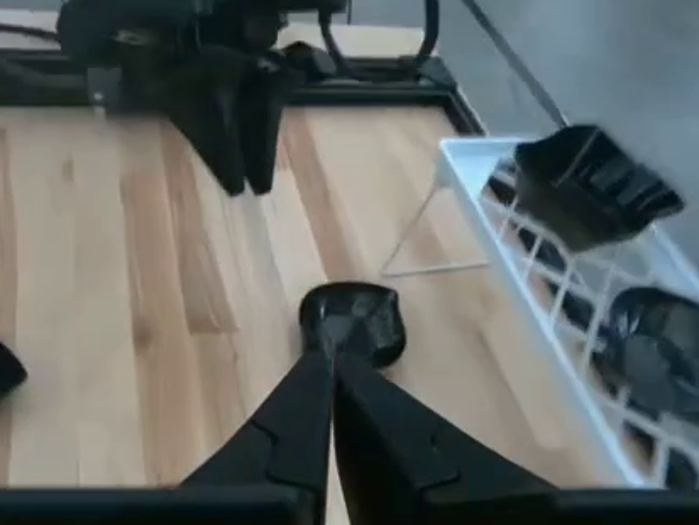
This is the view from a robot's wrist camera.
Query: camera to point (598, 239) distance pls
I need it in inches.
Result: About 14.2 in.
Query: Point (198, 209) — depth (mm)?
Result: About 507 mm.
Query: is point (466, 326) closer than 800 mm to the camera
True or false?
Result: True.
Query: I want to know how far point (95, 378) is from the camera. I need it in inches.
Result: About 14.8 in.
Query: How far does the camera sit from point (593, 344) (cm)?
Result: About 33.2 cm.
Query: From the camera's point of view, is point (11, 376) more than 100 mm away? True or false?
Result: True.
